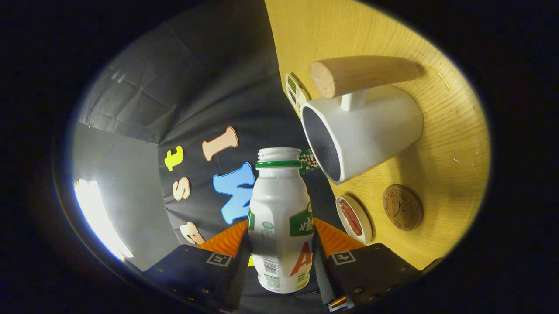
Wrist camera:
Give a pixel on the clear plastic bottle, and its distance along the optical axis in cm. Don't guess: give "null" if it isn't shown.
null

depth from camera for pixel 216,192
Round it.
86 centimeters.

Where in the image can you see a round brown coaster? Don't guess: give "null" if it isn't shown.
402,206

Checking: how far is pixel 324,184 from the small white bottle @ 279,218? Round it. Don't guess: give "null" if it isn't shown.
69 centimeters.

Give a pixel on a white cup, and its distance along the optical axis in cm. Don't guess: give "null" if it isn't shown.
362,135, 8 centimeters

